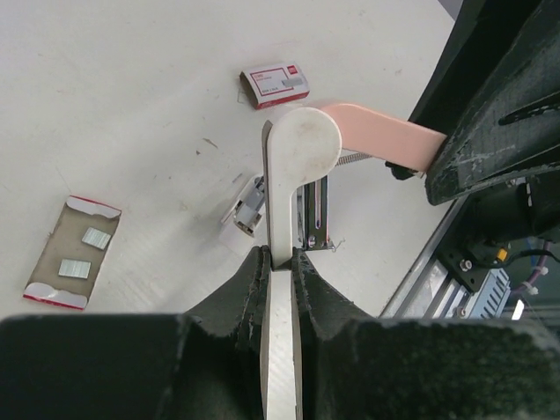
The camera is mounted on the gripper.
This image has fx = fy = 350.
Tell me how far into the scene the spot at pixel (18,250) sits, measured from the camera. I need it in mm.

It's 236 millimetres away.

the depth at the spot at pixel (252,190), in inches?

The spot at pixel (252,190) sits about 12.4 inches away.

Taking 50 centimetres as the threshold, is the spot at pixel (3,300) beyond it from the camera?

no

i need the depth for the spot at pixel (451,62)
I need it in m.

About 0.137 metres from the camera.

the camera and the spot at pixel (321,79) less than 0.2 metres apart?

no

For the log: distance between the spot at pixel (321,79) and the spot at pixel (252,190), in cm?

Estimated: 17.4 centimetres.

